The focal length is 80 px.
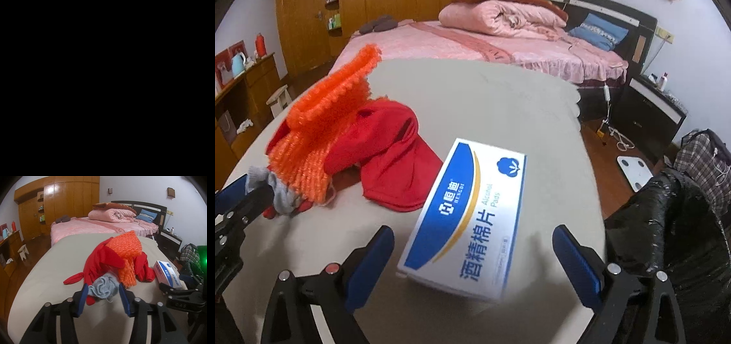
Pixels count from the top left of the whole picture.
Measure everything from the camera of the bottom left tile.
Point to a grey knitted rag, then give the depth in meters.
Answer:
(103, 287), 0.127 meters

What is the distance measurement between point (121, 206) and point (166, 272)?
48.34 inches

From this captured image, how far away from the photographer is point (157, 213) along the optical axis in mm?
1203

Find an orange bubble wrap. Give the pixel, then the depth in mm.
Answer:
[124, 248], 146 mm

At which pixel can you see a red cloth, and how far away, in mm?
(98, 261), 163 mm

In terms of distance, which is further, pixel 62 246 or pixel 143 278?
pixel 62 246

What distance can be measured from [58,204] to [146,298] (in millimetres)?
3296

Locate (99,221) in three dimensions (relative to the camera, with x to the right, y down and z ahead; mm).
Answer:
(-60, -636, 1075)

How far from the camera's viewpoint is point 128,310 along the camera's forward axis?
0.065 metres

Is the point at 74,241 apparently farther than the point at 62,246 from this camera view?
Yes

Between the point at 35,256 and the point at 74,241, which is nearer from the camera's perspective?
the point at 74,241

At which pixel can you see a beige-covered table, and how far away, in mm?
[42,266], 213 mm

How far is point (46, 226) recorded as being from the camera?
213.7 centimetres

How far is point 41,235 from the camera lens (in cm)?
233.8

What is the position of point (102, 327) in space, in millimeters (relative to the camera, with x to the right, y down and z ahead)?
(-2, 108, 103)

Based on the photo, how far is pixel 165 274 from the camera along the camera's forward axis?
6.00 inches

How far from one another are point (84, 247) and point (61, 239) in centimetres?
20.6

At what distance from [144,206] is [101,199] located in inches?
78.49

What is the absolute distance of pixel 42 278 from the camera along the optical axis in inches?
6.88

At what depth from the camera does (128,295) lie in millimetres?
84

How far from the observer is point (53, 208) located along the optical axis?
185.7cm
